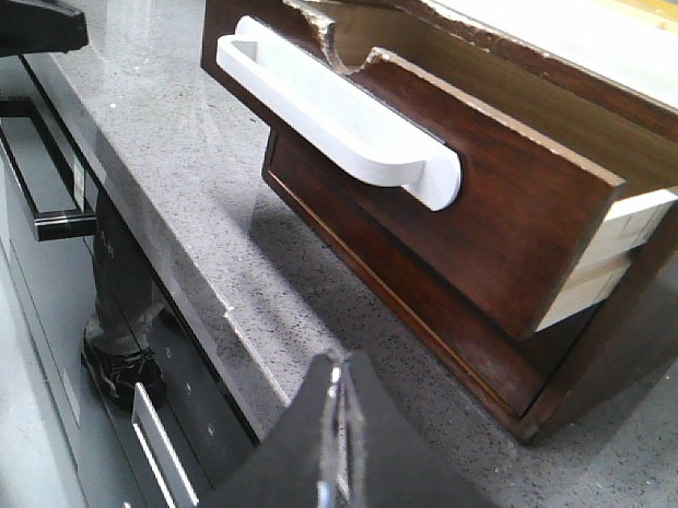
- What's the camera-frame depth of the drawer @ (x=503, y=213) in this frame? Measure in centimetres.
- Roughly 22.9 cm
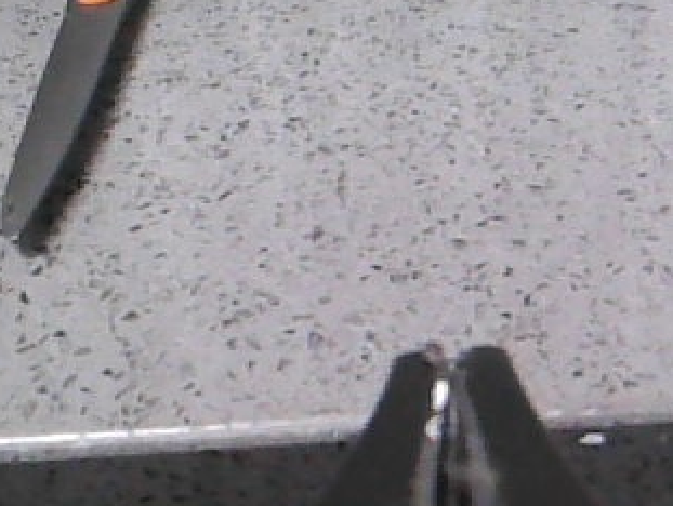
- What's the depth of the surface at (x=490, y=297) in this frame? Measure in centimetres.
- Roughly 18.3 cm
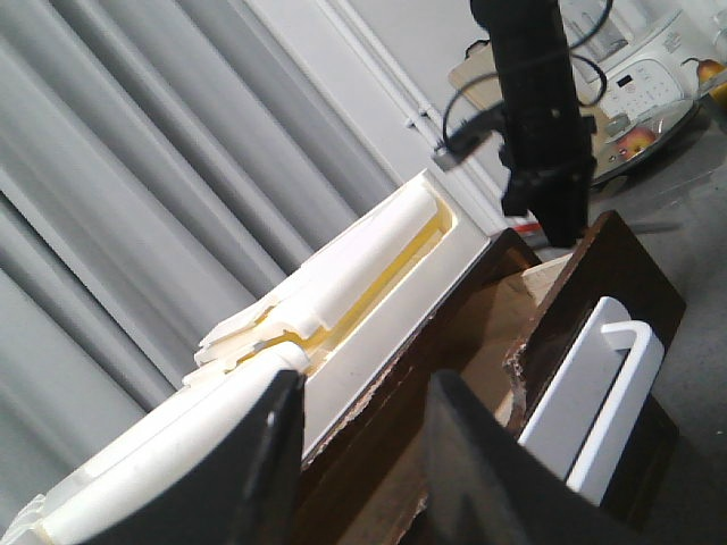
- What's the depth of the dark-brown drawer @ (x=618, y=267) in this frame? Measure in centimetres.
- Roughly 32.7 cm
